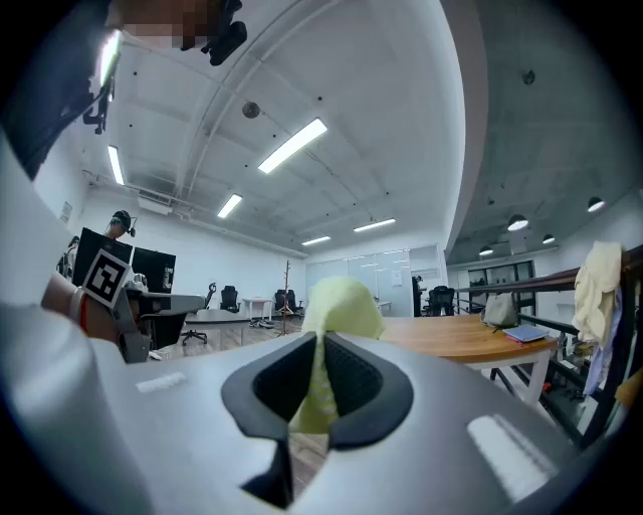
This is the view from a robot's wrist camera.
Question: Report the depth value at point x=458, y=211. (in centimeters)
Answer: ~185.2cm.

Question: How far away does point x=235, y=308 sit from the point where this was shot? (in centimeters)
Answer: ~421.8cm.

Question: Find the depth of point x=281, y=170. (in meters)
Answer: ~3.231m.

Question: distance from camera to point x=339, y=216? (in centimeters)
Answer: ~510.9cm.

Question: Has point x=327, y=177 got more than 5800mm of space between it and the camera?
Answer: No.

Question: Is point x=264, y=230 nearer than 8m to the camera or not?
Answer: Yes.

